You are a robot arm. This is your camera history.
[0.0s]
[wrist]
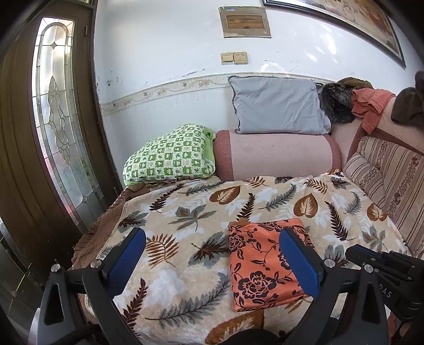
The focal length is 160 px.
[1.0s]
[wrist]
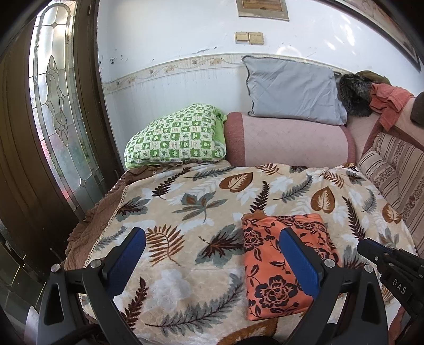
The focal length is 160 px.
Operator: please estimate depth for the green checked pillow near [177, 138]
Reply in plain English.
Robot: Around 70 cm.
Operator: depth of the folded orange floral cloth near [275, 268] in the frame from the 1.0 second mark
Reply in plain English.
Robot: The depth is 28 cm.
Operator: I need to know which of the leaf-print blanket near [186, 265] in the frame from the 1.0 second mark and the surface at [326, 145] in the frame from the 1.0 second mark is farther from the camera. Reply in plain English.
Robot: Looks like the surface at [326, 145] in the frame from the 1.0 second mark.
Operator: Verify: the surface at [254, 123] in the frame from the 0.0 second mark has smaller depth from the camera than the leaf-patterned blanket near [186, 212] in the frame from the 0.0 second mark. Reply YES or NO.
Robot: NO
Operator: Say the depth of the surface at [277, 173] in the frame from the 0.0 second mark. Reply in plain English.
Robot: The surface at [277, 173] in the frame from the 0.0 second mark sits about 82 cm away.
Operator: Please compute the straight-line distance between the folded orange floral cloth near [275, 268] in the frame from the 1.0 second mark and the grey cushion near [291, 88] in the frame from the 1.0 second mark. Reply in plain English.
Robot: My estimate is 84 cm.
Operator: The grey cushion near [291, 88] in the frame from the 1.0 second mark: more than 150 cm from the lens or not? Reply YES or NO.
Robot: NO
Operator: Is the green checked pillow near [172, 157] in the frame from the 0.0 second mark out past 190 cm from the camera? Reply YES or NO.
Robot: NO
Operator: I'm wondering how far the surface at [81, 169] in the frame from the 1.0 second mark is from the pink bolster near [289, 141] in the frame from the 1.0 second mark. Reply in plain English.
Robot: It comes to 119 cm.
